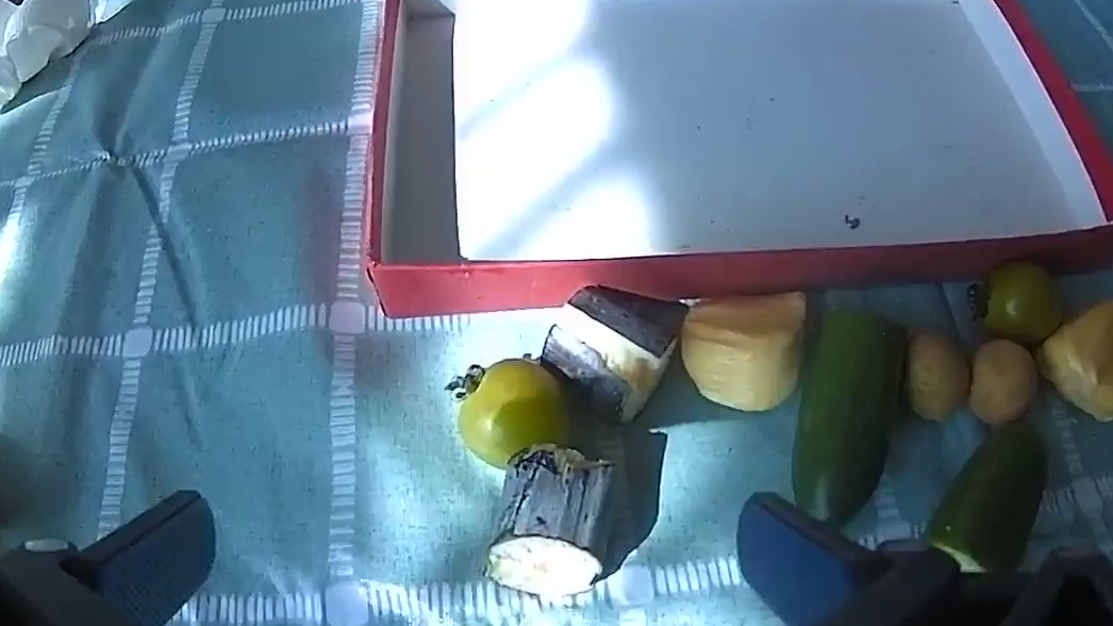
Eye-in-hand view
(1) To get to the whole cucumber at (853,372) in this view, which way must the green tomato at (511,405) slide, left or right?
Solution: Right
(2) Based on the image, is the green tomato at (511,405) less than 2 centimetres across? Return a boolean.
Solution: False
